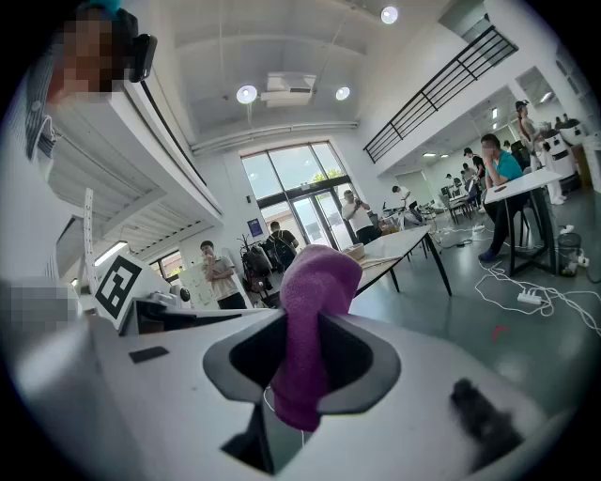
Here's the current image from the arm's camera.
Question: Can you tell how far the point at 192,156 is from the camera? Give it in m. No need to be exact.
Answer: Approx. 3.25 m.

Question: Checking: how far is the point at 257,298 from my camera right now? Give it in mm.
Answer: Approx. 3091 mm.

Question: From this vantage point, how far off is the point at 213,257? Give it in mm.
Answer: Approx. 1834 mm.

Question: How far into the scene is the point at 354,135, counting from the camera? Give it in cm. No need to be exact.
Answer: Approx. 521 cm.

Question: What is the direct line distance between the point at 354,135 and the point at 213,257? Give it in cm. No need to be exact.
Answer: Approx. 686 cm.

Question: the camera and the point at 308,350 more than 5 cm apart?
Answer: Yep.

